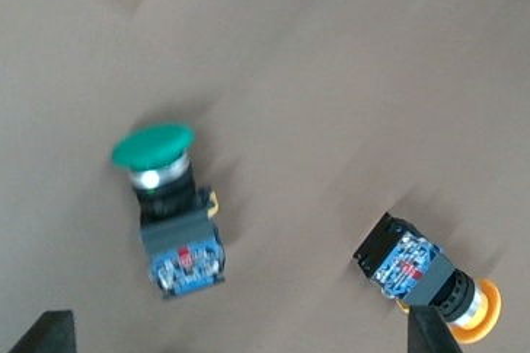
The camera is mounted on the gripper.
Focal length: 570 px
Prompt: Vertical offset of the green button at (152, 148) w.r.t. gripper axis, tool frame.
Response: 3.5 centimetres up.

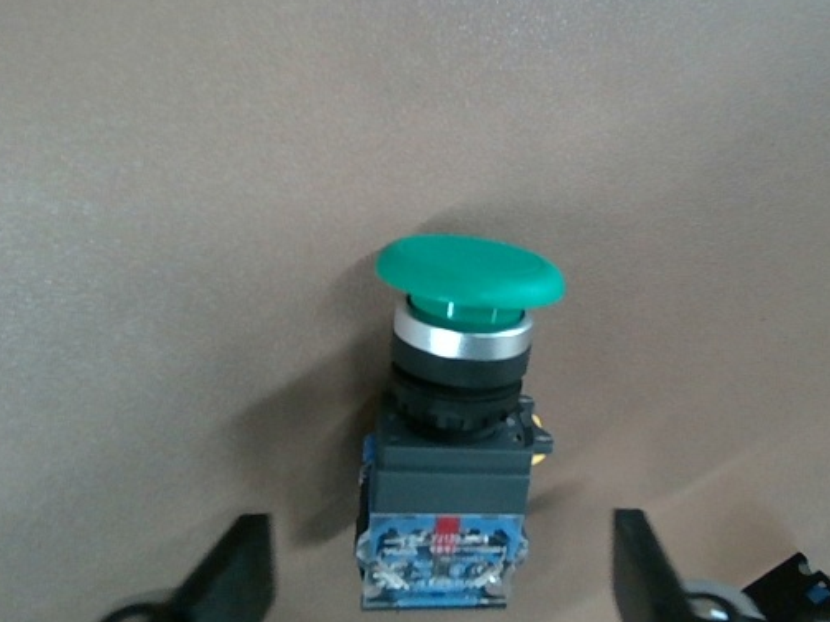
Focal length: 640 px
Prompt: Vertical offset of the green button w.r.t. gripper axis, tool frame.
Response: 6.7 centimetres up.

